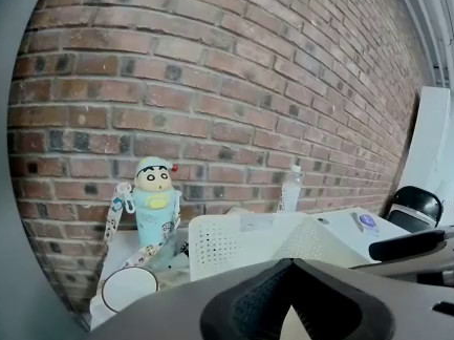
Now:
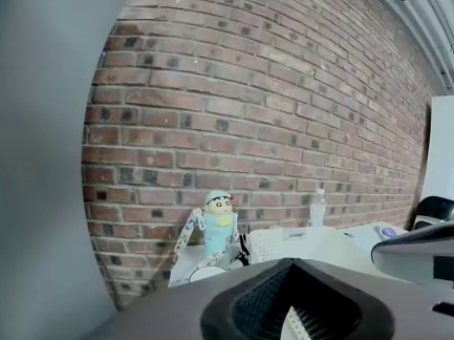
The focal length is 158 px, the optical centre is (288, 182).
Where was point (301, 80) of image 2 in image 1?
[285, 30]
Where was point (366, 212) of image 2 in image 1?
[343, 196]
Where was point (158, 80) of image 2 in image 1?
[104, 18]
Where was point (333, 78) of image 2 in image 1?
[324, 37]
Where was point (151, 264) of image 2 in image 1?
[92, 253]
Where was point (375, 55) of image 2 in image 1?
[373, 27]
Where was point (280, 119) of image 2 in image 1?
[252, 72]
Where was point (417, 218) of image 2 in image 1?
[393, 207]
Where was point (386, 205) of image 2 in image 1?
[364, 190]
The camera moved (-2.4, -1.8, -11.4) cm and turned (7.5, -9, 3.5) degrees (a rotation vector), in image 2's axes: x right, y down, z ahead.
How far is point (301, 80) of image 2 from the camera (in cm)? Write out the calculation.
In image 1: (285, 30)
Lens distortion: too large to triangulate
Depth by eye ≈ 54.8 cm
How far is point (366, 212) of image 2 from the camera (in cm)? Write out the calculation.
In image 1: (343, 196)
Lens distortion: too large to triangulate
Depth by eye ≈ 90.2 cm
